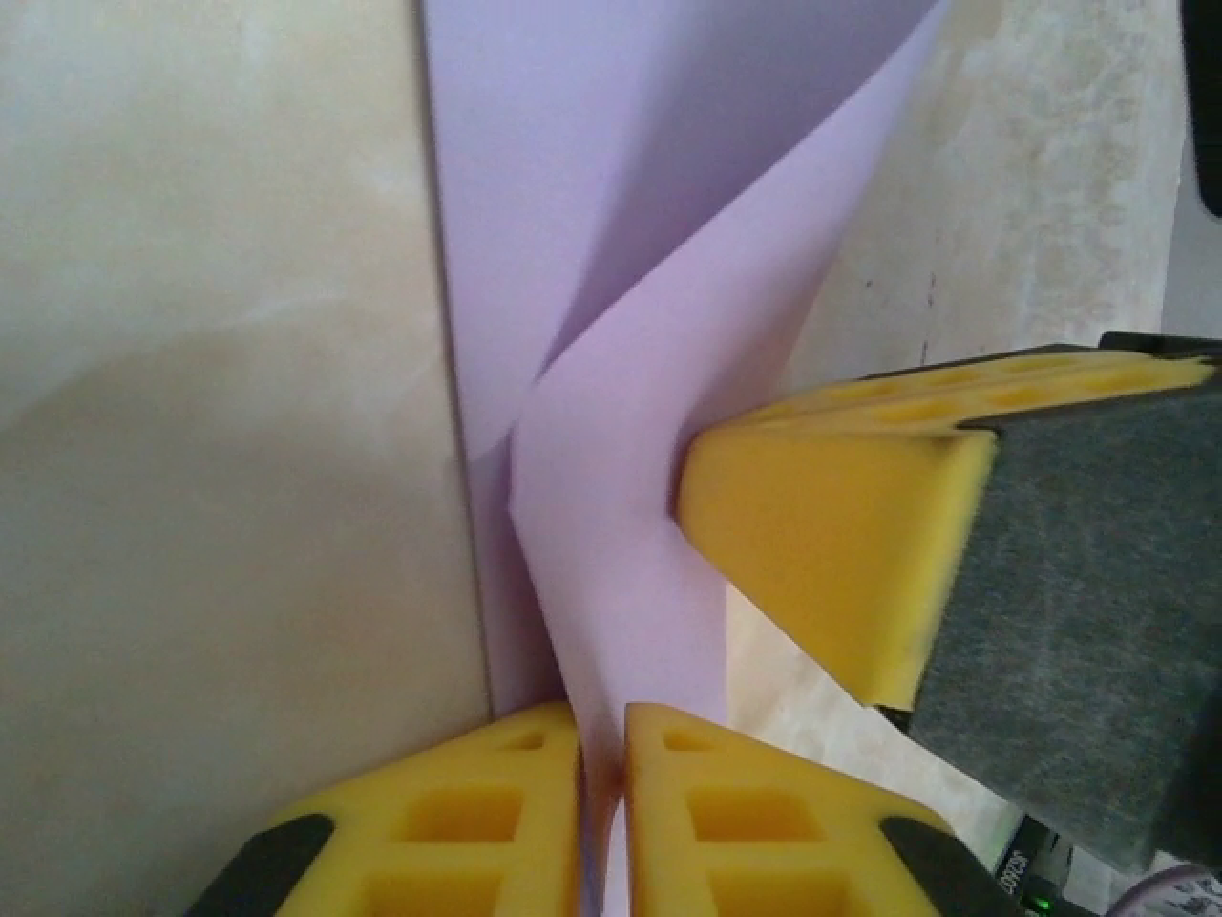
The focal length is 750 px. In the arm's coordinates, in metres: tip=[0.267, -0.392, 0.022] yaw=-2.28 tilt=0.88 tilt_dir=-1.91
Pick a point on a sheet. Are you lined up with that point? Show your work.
Sheet: pixel (632, 440)
Where the gripper would land if it went straight down: (604, 739)
Error right in the picture ~ 0.010 m
Error up in the picture ~ 0.036 m
Picture right, in the arm's axes = (cos(yaw), sin(yaw)) = (cos(-2.28), sin(-2.28)) = (-0.651, -0.759)
Picture up, in the arm's axes = (-sin(yaw), cos(yaw)) = (0.759, -0.651)
Move = error right * picture right + error up * picture up = 0.010 * (-0.651, -0.759) + 0.036 * (0.759, -0.651) = (0.021, -0.031) m
Goal = tip + move = (0.267, -0.392) + (0.021, -0.031) = (0.288, -0.423) m
Length of the move = sqrt(0.021**2 + (-0.031)**2) = 0.037 m
Lined up (within 0.02 m)? 0.037 >= 0.02, so no
